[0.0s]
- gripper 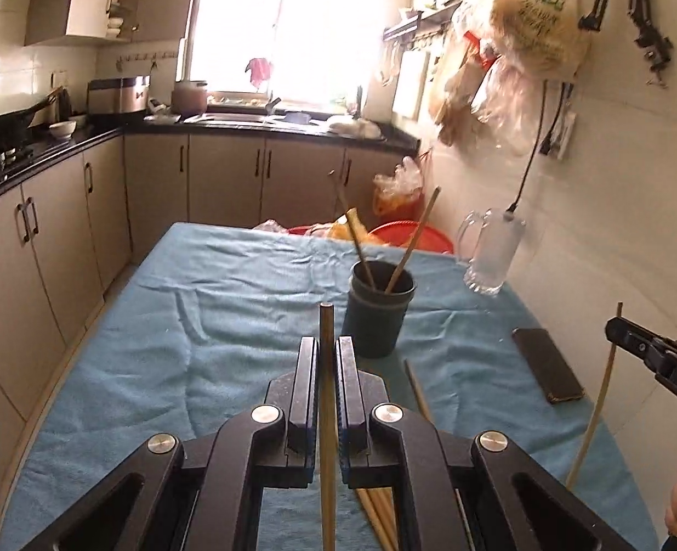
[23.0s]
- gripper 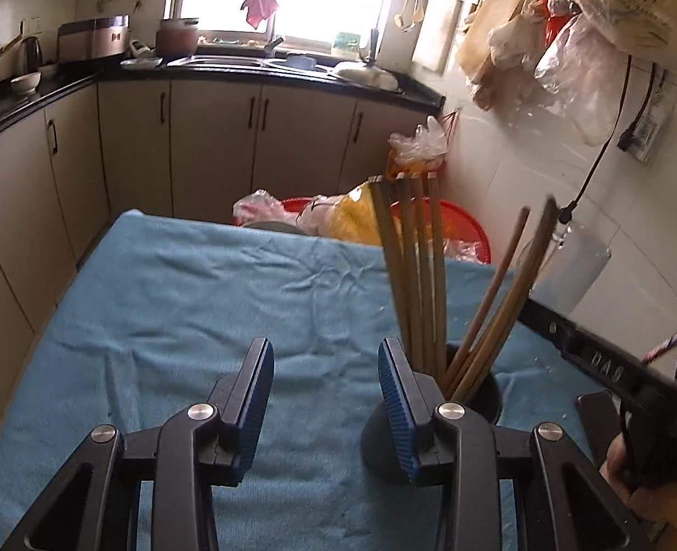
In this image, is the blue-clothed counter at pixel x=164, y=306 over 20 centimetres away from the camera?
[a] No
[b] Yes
b
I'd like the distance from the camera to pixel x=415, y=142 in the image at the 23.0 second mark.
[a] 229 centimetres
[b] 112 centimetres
b
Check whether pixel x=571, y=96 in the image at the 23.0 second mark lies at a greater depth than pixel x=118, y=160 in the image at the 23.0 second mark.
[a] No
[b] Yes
a
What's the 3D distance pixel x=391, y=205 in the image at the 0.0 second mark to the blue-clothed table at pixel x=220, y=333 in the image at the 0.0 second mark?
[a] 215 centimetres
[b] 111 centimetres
b
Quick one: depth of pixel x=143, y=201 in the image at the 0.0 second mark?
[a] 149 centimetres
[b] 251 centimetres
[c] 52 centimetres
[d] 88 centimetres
a
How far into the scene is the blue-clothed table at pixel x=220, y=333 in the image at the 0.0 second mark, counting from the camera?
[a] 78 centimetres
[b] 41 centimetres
b
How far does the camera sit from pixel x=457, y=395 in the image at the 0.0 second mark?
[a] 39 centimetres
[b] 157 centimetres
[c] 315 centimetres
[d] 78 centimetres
a
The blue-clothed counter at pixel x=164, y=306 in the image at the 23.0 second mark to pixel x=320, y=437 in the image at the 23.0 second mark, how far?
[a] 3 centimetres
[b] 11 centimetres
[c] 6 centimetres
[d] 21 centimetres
d
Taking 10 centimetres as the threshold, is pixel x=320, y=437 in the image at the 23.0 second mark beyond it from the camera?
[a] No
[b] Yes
b
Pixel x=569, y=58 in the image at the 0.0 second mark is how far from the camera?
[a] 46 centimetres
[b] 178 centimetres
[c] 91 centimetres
a
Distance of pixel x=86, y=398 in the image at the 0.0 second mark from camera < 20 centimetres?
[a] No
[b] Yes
a
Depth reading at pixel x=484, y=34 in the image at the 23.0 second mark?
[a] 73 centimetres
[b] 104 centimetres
a
